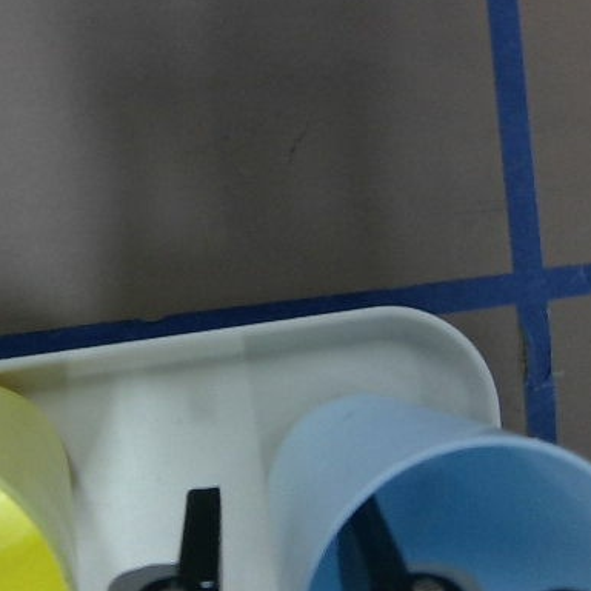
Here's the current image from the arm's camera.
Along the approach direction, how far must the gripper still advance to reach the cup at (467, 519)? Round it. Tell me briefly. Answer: 3cm forward.
